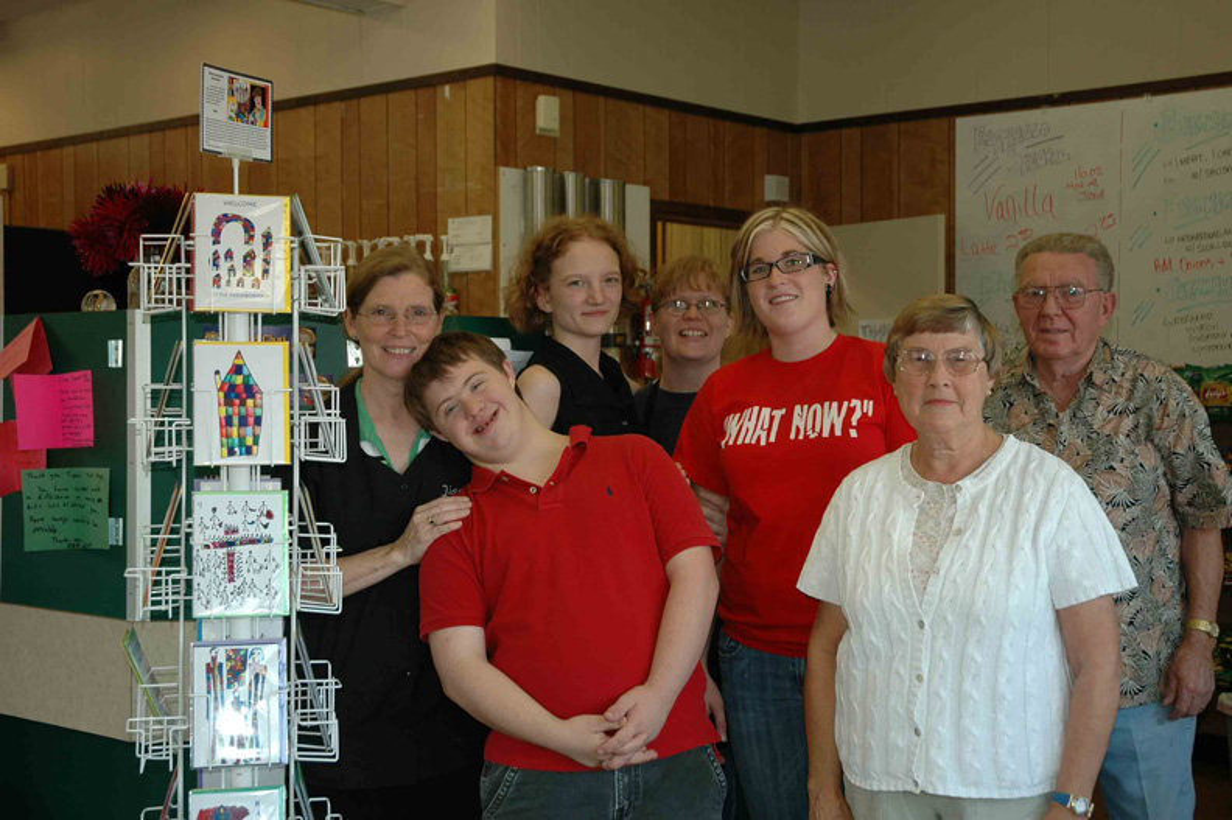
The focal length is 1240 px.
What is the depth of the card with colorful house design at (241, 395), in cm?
182.6
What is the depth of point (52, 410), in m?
3.40
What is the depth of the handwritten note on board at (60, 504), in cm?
339.5
